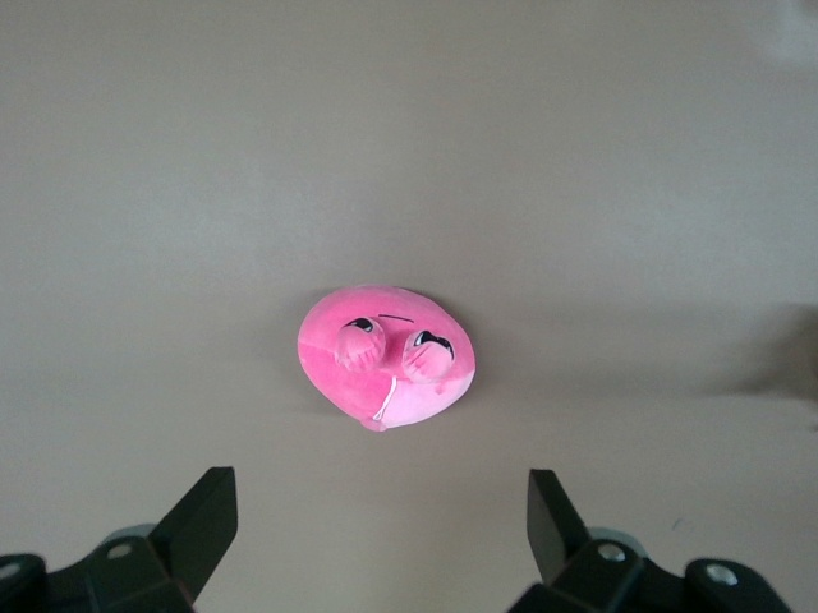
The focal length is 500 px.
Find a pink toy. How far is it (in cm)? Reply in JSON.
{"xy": [381, 350], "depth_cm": 44.0}
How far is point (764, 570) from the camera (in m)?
0.64
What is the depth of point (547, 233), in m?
0.60
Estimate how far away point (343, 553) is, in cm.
64.4
